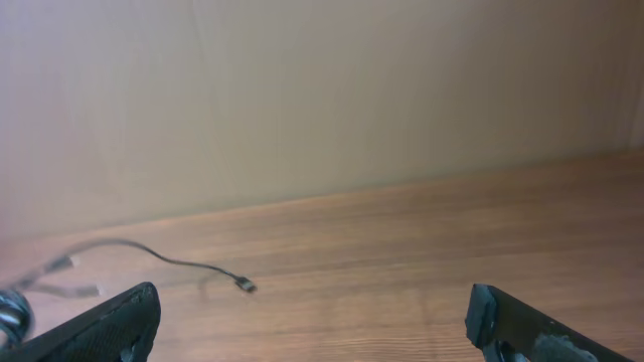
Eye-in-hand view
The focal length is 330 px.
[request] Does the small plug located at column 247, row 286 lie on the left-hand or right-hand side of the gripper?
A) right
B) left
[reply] B
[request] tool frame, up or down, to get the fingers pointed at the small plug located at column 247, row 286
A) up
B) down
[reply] B
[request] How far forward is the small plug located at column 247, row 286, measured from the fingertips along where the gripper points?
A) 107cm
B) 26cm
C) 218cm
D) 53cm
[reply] B
